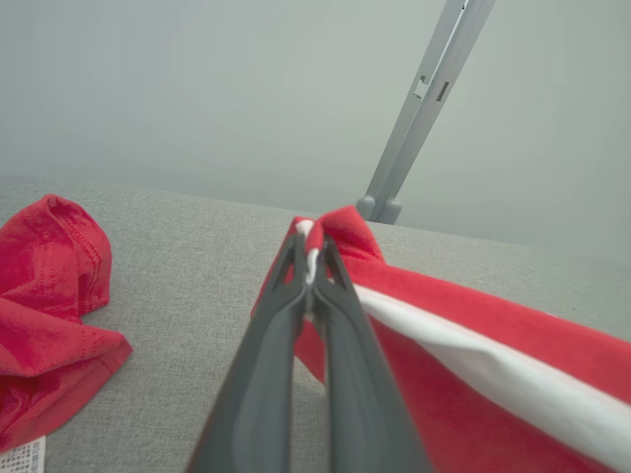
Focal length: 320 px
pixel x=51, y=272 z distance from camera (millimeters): 167
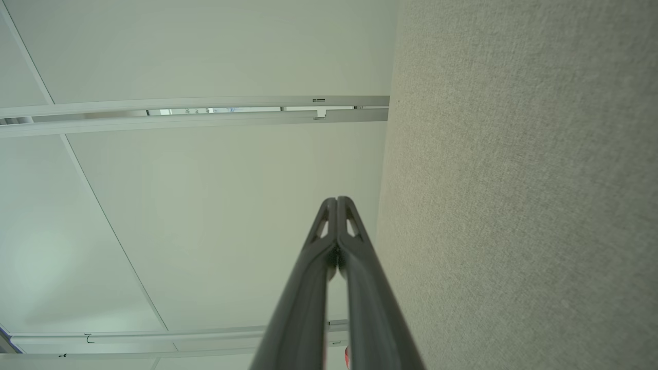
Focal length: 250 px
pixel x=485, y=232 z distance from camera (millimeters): 196
